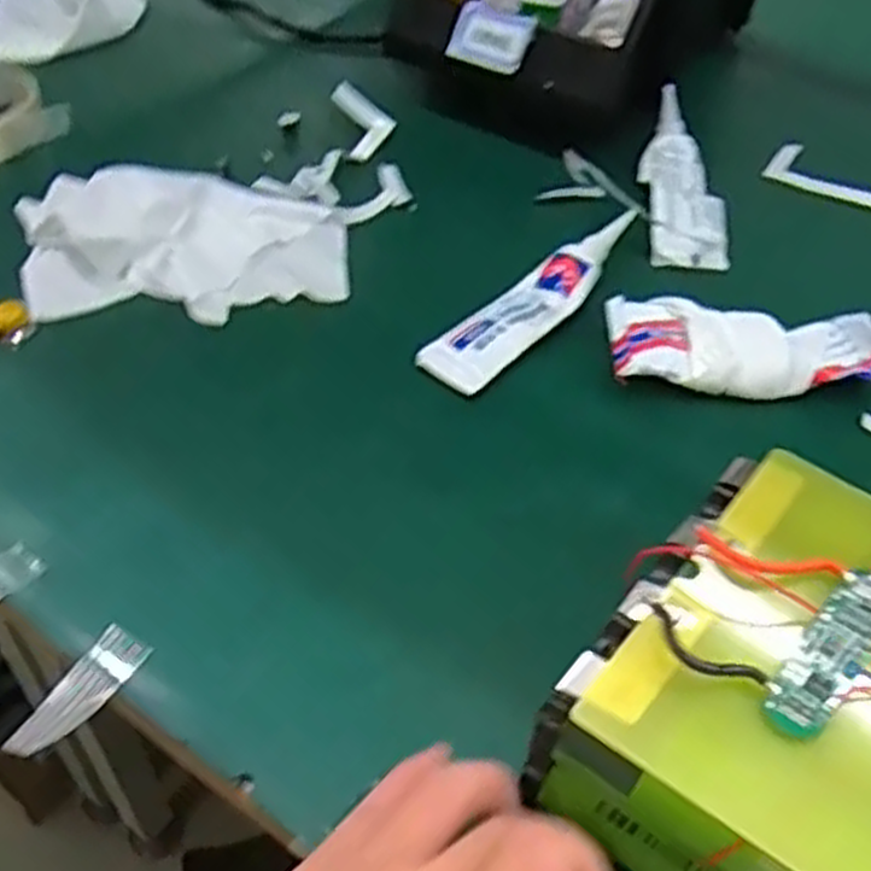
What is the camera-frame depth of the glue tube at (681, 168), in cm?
55.6
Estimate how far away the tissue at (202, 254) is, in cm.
50.9
